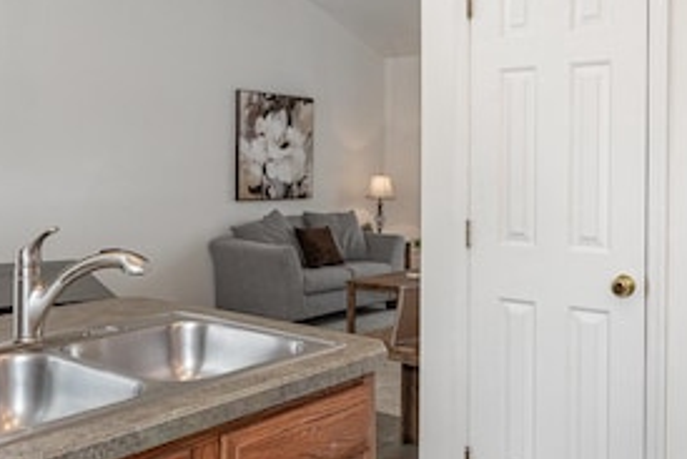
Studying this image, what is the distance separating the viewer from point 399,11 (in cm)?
688

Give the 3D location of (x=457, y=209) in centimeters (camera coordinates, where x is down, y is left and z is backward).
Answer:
(-8, -43, -285)

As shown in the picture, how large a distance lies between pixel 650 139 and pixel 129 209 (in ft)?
14.2

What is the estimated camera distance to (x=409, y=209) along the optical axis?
26.6ft

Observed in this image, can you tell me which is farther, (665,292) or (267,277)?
(267,277)

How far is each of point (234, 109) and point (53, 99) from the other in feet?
5.05

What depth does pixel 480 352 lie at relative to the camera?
2831 millimetres

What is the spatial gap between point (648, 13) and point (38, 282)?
190 centimetres

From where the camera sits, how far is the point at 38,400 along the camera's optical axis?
1.69 m

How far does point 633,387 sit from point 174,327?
1.45m

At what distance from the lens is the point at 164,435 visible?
49.5 inches

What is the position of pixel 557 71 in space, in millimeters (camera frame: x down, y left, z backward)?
(-539, -730, -2556)

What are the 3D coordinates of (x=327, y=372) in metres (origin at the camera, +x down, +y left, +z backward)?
(0.27, 0.03, -1.56)

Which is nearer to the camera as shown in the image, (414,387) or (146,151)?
(414,387)

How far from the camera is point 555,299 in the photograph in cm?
262

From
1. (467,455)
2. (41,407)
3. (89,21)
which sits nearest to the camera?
(41,407)

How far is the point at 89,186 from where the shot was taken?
562cm

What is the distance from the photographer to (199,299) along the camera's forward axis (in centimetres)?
648

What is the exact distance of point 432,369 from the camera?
2.96 metres

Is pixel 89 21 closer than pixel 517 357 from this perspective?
No

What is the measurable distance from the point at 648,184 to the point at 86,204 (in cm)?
425

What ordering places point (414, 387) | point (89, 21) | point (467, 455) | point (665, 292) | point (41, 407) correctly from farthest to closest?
point (89, 21) > point (414, 387) > point (467, 455) > point (665, 292) > point (41, 407)

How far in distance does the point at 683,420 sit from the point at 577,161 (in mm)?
857
